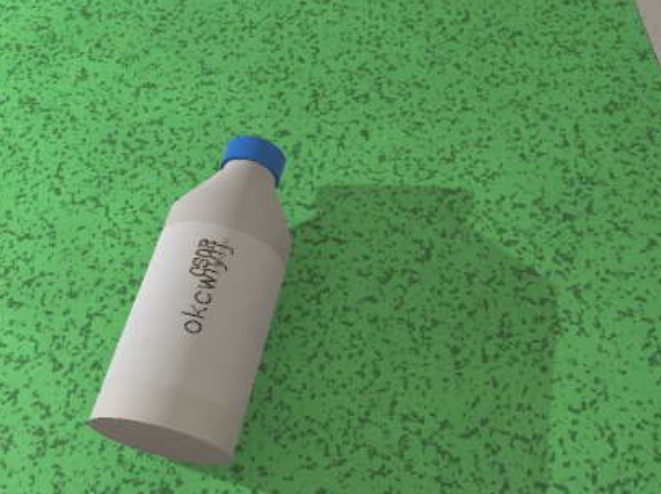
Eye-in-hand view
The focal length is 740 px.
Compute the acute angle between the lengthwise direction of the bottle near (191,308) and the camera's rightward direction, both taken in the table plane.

approximately 78°

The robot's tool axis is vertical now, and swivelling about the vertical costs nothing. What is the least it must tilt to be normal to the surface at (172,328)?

approximately 0°

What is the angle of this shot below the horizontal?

approximately 60°

